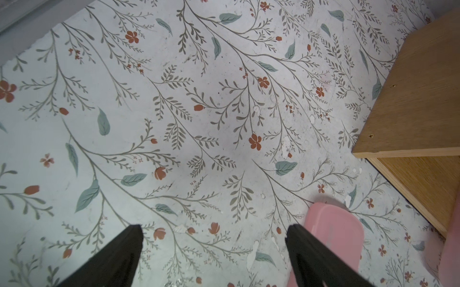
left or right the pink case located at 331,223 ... Right
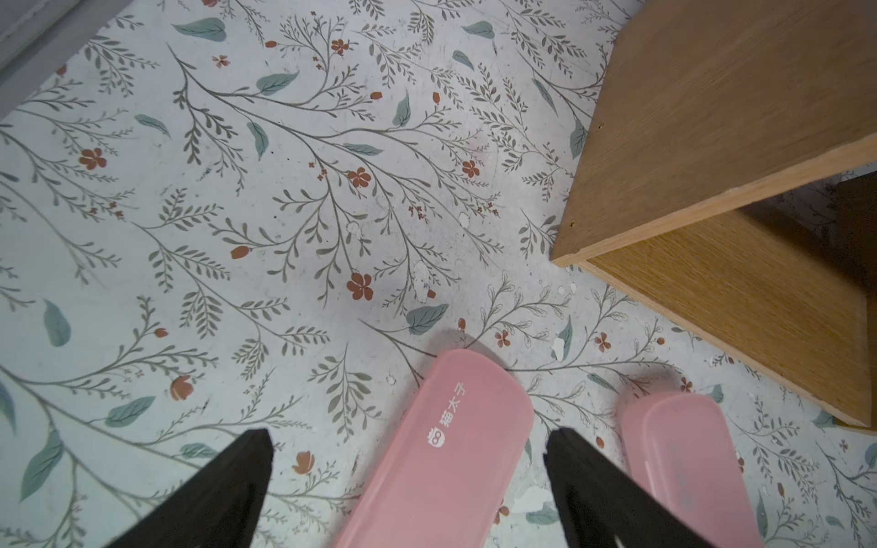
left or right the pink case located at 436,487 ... Right
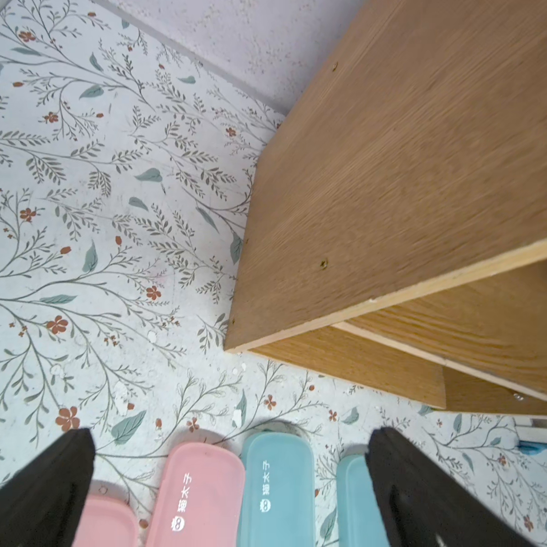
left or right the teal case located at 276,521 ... Right
